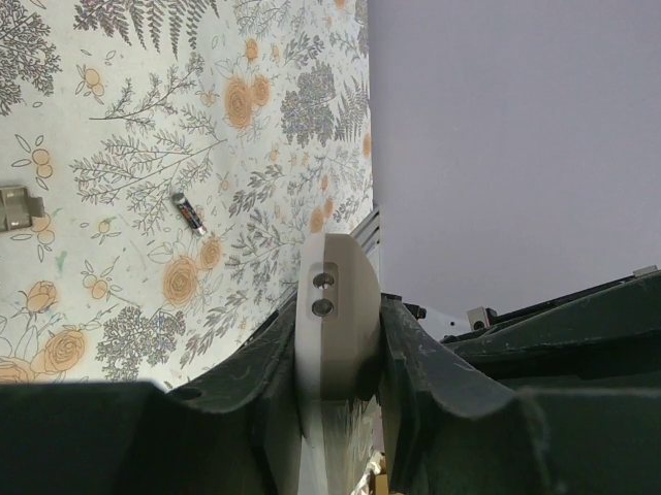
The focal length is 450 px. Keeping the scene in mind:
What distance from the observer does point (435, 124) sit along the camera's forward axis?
740 millimetres

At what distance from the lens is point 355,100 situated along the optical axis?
686mm

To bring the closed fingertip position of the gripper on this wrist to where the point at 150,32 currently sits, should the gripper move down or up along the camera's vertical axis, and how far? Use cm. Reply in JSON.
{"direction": "up", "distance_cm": 17.1}

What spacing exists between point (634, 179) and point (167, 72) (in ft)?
2.171

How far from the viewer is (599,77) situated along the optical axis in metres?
0.615

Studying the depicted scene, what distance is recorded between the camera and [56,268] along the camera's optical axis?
0.274m

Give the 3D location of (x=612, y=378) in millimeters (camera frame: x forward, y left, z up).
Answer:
(162, -108, -50)

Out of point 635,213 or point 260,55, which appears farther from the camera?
point 635,213

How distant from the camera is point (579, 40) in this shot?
0.609 metres

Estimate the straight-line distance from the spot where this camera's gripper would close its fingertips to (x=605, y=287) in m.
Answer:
0.108

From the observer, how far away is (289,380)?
9.1 cm

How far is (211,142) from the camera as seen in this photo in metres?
0.390

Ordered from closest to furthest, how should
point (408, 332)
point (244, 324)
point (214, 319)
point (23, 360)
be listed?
point (408, 332) → point (23, 360) → point (214, 319) → point (244, 324)

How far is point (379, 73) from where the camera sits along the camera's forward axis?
74.4 centimetres

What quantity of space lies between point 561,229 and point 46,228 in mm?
716

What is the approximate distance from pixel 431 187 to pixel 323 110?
28.4 centimetres

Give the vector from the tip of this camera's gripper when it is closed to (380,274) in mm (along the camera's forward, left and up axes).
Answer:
(757, -97, -36)

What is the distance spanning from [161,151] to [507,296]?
0.674m

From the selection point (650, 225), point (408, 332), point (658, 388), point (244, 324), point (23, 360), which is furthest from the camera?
point (650, 225)

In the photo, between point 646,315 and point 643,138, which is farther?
point 643,138

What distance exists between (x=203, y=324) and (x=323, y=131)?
12.23 inches

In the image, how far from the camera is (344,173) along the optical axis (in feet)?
2.225

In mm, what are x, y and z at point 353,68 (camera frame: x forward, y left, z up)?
(660, -35, 266)

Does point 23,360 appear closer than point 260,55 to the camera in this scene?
Yes

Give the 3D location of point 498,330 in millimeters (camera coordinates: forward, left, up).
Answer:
(169, -65, -32)

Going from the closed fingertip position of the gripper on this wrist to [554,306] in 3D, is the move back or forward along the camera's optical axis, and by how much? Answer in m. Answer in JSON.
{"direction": "forward", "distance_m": 0.027}

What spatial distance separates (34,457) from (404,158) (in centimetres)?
78.8
